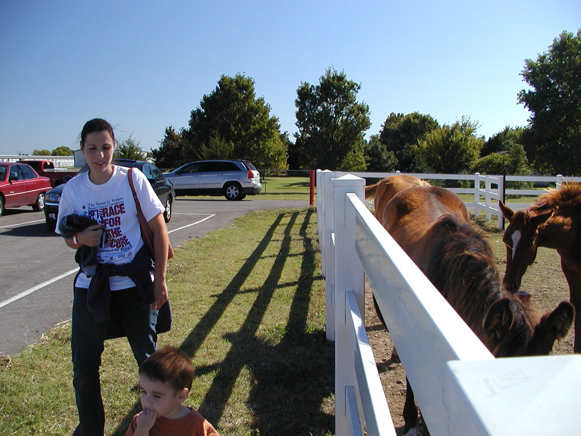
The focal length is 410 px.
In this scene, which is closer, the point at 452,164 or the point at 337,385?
the point at 337,385

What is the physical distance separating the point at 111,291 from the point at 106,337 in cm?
28

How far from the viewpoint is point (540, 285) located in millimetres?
5727

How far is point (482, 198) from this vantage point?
1870 cm

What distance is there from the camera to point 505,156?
31.1m

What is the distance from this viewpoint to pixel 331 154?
137ft

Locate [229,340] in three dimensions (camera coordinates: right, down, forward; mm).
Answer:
(-597, 1192, 4027)

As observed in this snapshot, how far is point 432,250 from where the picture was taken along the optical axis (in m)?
2.81

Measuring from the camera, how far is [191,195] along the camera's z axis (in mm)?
20906

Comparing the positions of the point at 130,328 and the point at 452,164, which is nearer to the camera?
the point at 130,328

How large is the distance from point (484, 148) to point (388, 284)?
60.9m

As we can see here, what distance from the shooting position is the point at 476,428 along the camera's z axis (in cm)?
46

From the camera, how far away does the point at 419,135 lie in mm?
54688

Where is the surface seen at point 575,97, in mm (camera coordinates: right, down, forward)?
(20559, -8699, 29797)

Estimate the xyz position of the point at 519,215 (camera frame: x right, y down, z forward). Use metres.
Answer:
(2.17, -0.02, 3.90)

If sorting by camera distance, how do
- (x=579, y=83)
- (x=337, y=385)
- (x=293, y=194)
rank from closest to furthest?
(x=337, y=385) < (x=293, y=194) < (x=579, y=83)

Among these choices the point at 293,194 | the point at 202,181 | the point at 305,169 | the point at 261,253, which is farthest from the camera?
the point at 305,169

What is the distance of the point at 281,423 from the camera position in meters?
2.75

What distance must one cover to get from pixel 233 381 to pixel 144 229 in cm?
153

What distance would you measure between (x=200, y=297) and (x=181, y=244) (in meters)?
3.68

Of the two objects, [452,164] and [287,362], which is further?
[452,164]

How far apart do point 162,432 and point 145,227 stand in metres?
1.14

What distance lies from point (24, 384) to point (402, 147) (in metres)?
56.3
